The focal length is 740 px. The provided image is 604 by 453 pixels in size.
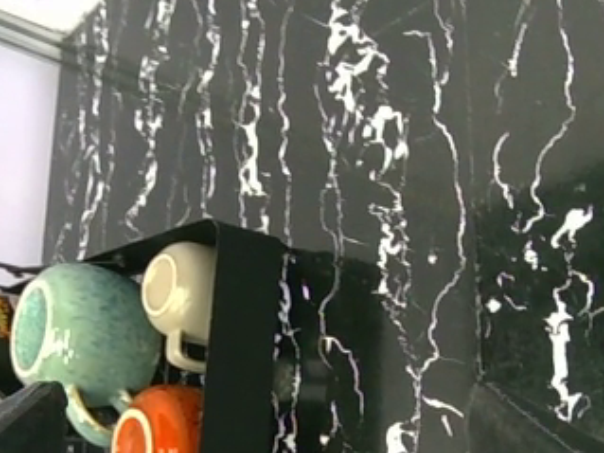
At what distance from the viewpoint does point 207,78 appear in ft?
2.09

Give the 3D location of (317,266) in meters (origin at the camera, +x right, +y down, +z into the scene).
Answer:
(0.009, 0.026, 0.474)

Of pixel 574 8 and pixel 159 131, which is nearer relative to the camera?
pixel 574 8

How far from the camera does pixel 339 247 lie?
463 mm

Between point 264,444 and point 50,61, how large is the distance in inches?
28.53

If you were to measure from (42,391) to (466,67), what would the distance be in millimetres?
338

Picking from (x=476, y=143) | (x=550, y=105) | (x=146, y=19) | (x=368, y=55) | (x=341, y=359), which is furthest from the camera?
(x=146, y=19)

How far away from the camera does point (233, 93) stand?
599 mm

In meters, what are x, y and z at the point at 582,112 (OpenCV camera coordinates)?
(0.131, -0.052, 0.358)

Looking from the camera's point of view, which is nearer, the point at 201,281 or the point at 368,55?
the point at 201,281

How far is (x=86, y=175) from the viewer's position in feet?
2.61

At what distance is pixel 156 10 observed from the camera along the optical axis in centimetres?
74.4

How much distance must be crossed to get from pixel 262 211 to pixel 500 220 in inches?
7.96

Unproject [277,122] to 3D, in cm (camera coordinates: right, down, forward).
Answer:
(-1.8, -7.4, 54.4)

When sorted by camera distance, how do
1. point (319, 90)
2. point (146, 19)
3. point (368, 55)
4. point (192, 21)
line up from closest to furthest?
point (368, 55), point (319, 90), point (192, 21), point (146, 19)

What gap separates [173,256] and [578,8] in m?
0.26

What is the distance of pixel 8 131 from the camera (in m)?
0.93

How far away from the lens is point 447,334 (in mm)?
384

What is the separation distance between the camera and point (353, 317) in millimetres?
439

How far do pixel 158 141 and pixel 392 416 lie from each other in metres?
0.38

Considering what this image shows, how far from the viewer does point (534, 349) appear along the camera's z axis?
34.5 centimetres

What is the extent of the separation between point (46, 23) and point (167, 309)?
0.65 meters

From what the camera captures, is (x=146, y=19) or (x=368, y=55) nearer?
(x=368, y=55)
